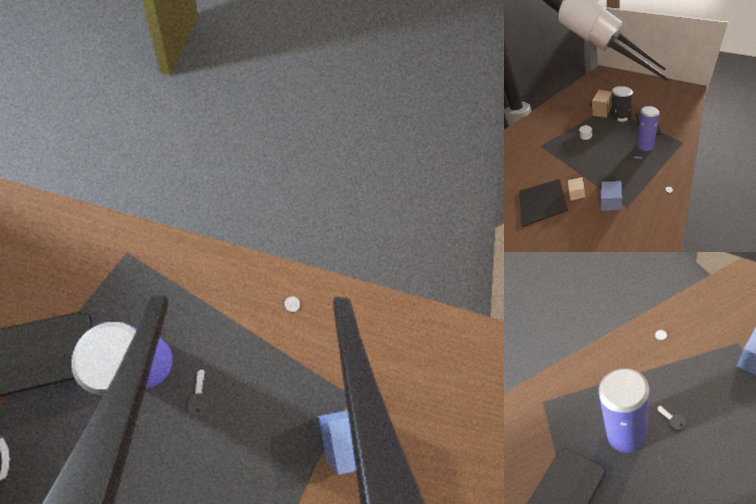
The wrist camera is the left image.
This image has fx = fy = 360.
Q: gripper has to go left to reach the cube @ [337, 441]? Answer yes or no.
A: no
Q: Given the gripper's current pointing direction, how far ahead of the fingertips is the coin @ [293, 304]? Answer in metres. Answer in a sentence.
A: In the pointing direction, the distance still to close between the jaws and the coin @ [293, 304] is 0.182 metres.
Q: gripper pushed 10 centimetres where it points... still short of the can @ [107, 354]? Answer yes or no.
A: no
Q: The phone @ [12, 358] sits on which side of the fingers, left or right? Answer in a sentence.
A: For alignment with the phone @ [12, 358], the direction of travel is left.
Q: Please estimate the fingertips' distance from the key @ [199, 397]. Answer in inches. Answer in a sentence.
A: The gap between the jaw tips and the key @ [199, 397] is about 11.3 inches.
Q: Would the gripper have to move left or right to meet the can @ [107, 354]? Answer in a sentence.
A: The can @ [107, 354] is positioned to the gripper's left.
